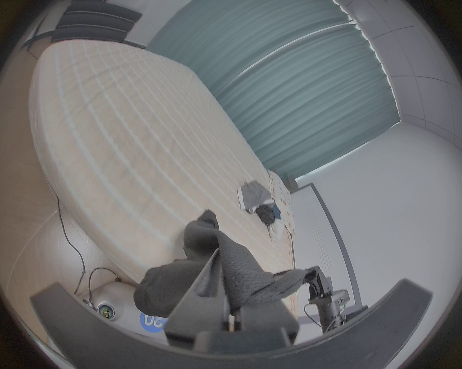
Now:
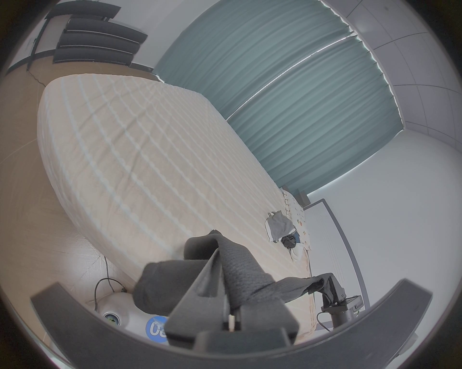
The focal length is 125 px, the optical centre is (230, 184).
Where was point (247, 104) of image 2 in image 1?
[237, 81]
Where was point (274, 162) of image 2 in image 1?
[263, 142]
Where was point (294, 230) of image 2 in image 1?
[272, 201]
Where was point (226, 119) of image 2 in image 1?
[214, 95]
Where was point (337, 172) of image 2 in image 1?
[328, 158]
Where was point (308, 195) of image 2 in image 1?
[296, 180]
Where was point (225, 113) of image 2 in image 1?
[214, 89]
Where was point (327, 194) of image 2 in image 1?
[316, 179]
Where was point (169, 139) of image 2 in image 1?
[135, 88]
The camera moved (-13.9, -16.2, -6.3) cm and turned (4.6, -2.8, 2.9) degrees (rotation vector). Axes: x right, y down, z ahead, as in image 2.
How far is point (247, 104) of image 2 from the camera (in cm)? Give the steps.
Same point in image 1: (237, 81)
Lens distortion: too large to triangulate
Depth ~ 150.9 cm
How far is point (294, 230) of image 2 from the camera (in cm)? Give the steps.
Same point in image 1: (272, 201)
Lens distortion: too large to triangulate
Depth ~ 75.0 cm
